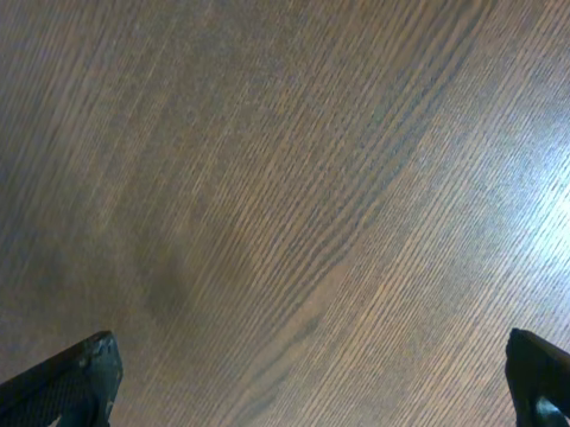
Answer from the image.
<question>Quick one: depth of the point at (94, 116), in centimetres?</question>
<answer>22.1</answer>
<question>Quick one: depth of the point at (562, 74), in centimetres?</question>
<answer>18.2</answer>
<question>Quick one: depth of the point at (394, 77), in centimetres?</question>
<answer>19.4</answer>
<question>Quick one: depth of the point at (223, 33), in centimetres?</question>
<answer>20.5</answer>
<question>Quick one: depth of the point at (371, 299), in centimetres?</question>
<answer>20.7</answer>
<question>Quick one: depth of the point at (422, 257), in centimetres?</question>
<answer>20.1</answer>
